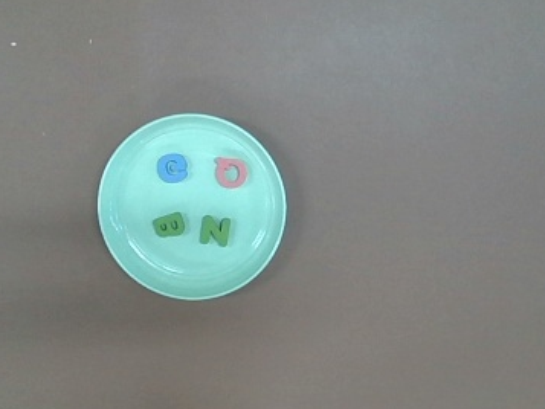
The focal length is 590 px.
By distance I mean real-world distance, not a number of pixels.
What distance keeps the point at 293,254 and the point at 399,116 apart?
0.609 ft

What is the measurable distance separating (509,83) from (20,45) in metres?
0.517

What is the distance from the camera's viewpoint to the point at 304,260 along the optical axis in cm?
65.4

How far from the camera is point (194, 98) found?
0.630 meters

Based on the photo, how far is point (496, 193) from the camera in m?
0.647

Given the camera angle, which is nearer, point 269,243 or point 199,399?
point 269,243

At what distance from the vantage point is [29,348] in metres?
0.663

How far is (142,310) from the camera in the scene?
2.162 ft

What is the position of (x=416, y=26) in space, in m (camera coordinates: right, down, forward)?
(0.148, -0.184, 0.623)

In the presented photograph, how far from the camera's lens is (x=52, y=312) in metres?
0.658

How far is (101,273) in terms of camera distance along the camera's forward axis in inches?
25.70

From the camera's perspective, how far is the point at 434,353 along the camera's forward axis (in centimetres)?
67.1

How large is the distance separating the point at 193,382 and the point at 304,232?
0.708 feet

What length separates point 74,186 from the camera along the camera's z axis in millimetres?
640

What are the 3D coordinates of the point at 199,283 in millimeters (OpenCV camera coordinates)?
(-80, 86, 641)

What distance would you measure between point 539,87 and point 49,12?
52.0 centimetres

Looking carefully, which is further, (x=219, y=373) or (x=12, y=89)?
(x=219, y=373)

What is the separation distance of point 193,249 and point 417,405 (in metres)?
0.315

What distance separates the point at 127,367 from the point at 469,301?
0.395 m

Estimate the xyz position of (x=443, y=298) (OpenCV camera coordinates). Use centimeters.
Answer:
(19.0, 10.6, 66.2)
